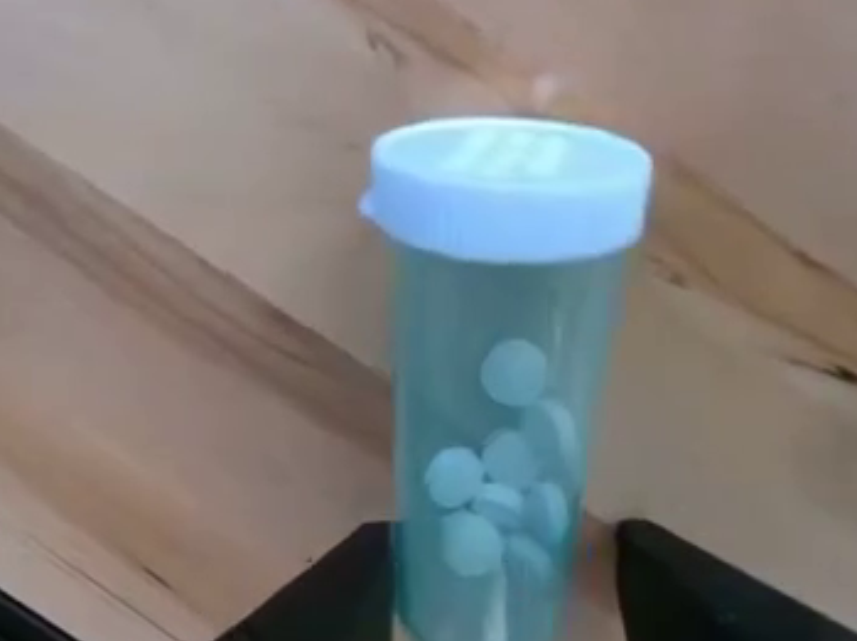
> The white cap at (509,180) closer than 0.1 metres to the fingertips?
yes
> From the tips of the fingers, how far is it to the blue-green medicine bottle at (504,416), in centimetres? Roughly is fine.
3
